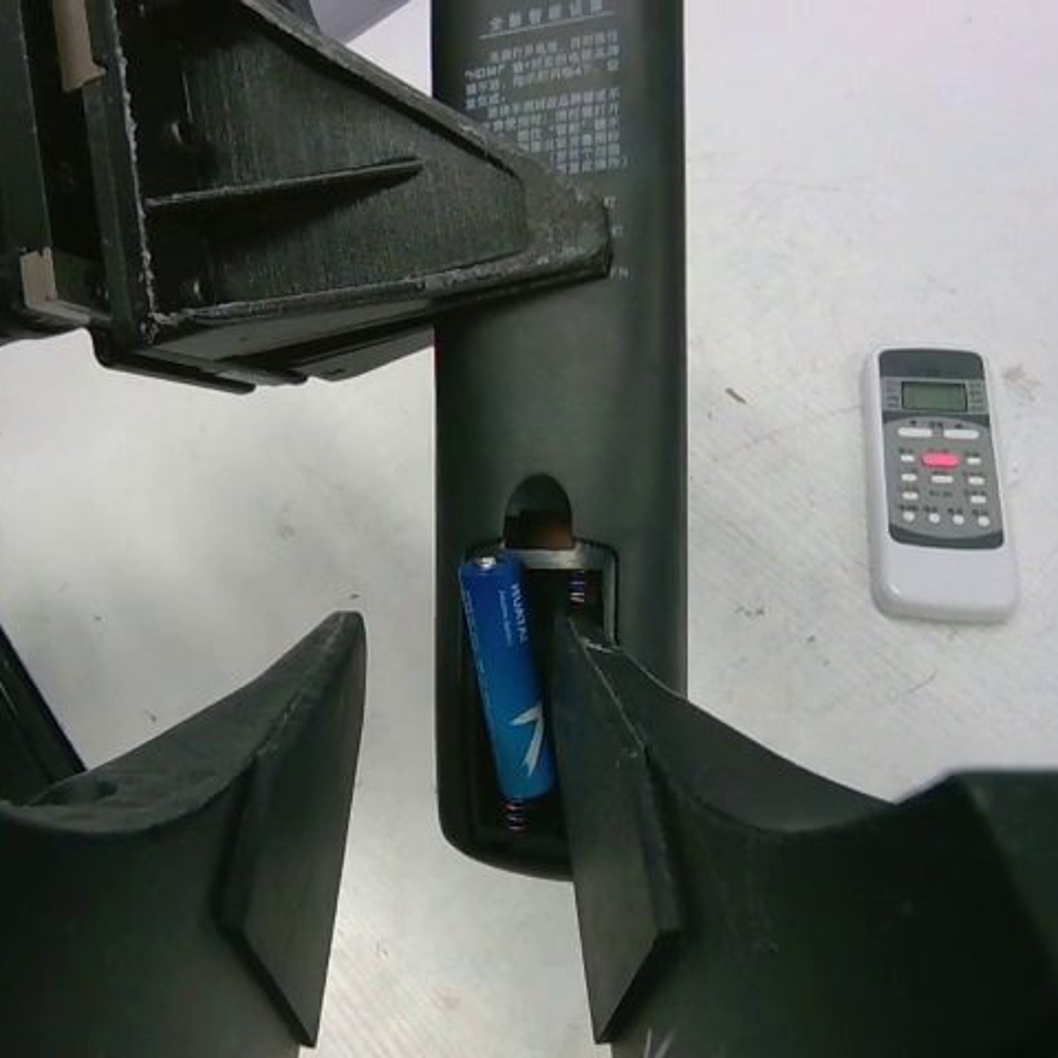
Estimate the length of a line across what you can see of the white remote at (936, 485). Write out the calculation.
True size ~ 5.3 cm
Endpoints: (869, 490), (1001, 482)
Size in the image = sqrt((1001 - 869)**2 + (490 - 482)**2) = 132 px
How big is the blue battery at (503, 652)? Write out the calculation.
True size ~ 4.2 cm
Endpoints: (488, 559), (528, 798)
Size in the image = sqrt((528 - 488)**2 + (798 - 559)**2) = 242 px
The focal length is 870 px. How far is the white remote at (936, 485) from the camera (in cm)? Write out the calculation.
Depth = focal length * true size / size in the image = 870 * 5.3 / 132 = 34.9 cm
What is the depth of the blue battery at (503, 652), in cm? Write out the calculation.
Depth = focal length * true size / size in the image = 870 * 4.2 / 242 = 15.1 cm
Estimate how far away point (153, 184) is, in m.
0.15
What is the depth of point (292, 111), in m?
0.16
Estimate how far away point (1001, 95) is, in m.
0.49
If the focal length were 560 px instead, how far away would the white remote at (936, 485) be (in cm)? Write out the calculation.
Depth = focal length * true size / size in the image = 560 * 5.3 / 132 = 22.5 cm
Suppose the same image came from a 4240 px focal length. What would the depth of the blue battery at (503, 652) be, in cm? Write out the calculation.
Depth = focal length * true size / size in the image = 4240 * 4.2 / 242 = 73.6 cm
